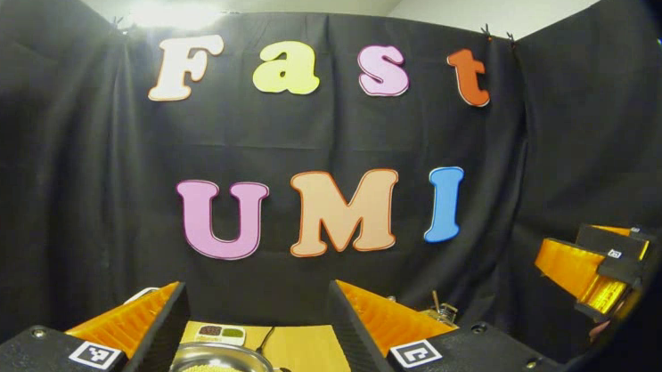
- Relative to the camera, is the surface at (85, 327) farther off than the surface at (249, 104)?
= No
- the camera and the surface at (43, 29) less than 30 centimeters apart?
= No
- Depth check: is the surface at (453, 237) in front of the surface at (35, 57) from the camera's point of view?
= No
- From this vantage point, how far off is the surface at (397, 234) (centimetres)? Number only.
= 92.6
